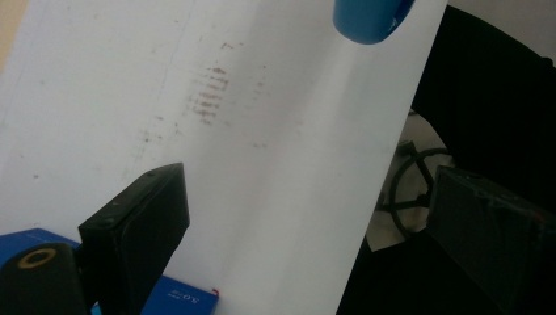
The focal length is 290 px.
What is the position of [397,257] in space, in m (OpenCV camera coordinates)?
(0.178, 0.149, 0.422)

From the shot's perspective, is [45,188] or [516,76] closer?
[45,188]

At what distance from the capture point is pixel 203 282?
13.79 inches

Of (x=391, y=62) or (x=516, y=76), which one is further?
(x=516, y=76)

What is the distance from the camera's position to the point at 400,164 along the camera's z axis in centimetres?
91.7

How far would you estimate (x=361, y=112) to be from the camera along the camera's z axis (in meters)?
0.353

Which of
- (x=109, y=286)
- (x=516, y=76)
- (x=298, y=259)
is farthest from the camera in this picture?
(x=516, y=76)

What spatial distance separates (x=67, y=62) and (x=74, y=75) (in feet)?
0.064

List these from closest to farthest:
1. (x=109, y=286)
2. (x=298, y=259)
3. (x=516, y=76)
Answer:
(x=109, y=286) < (x=298, y=259) < (x=516, y=76)

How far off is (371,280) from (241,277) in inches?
7.47

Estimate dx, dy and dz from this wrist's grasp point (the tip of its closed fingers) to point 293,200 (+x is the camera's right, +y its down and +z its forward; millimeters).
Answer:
(9, 44, 238)

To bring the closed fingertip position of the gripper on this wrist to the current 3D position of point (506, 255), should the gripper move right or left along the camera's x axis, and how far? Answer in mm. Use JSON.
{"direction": "right", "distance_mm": 44}

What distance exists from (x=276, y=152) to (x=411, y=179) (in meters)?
0.714

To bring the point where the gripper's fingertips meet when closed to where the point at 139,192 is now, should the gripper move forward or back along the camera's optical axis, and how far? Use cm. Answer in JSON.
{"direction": "back", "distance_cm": 3.5}

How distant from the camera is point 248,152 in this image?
354 mm

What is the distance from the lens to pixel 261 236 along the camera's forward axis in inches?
13.81

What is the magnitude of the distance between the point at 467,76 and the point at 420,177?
56.6cm

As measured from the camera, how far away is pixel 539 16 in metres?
1.022

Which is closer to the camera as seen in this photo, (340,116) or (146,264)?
(146,264)

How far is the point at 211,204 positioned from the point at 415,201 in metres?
0.734

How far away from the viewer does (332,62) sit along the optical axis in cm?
35.6

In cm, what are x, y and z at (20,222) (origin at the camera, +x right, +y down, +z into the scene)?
(-32.7, 8.2, 35.8)

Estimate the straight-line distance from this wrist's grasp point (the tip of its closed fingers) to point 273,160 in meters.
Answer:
0.240

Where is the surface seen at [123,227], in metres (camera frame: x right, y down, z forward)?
(-0.035, 0.016, 0.064)

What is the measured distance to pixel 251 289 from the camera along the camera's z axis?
1.145 feet

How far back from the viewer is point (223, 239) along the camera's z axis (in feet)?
1.153

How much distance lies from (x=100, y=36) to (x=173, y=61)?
0.335 ft
